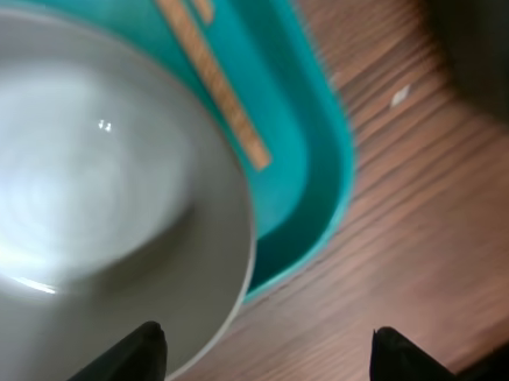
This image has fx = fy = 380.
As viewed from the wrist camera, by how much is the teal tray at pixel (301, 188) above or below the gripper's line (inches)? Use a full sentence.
The gripper-frame vertical offset from the gripper line to the teal tray comes out to 0.3 inches up.

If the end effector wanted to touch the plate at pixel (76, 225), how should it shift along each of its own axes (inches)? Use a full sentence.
In the tool frame, the plate at pixel (76, 225) is offset from the fingertips by 2.9 inches to the left, 0.1 inches up and 2.3 inches forward.

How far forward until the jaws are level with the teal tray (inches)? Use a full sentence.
Measured along the approach axis, the fingertips are short of the teal tray by 3.1 inches.

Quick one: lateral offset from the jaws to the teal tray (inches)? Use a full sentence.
The sideways correction needed to align the end effector with the teal tray is 0.5 inches to the right.

